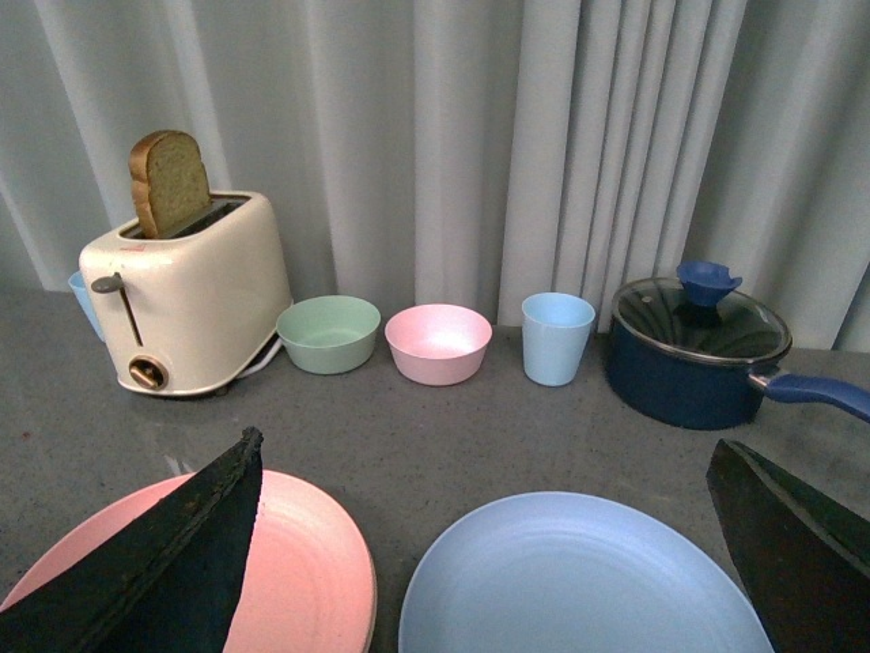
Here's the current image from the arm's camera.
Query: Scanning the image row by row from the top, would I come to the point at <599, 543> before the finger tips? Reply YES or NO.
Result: NO.
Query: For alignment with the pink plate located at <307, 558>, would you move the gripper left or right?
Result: Left.
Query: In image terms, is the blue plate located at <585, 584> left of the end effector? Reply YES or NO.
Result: NO.
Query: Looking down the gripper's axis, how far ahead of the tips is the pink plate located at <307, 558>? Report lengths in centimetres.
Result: 17.3 centimetres.
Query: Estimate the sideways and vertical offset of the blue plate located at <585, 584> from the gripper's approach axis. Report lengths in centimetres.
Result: Right: 9.6 centimetres, down: 27.1 centimetres.
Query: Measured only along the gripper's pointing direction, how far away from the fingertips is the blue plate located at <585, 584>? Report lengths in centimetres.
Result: 16.2 centimetres.
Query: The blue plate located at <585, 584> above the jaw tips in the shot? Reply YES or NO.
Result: NO.
